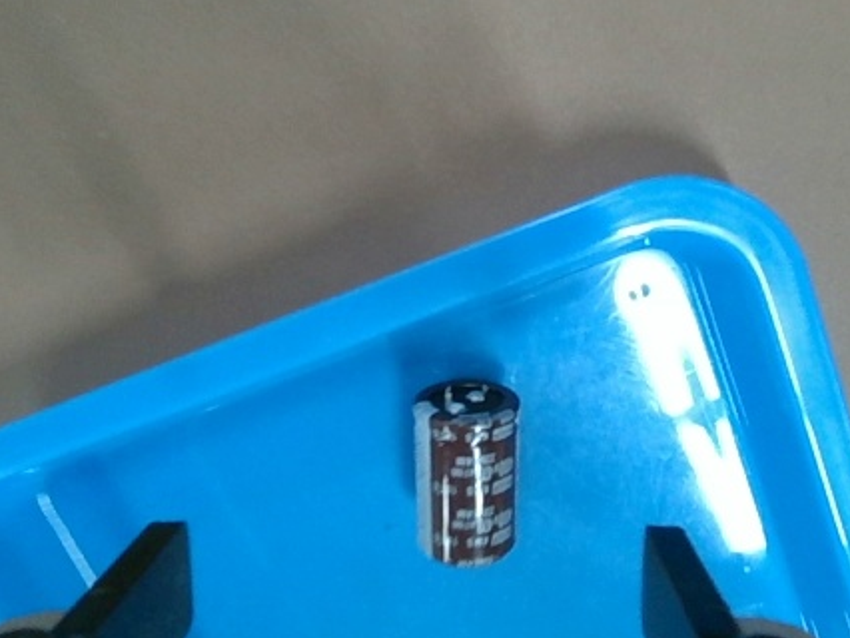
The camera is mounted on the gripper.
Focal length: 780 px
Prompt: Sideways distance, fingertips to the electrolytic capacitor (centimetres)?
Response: 1.0 right

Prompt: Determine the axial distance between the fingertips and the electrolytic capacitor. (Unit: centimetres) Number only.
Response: 4.5

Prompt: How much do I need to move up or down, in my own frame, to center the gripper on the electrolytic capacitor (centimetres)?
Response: 0.4 up

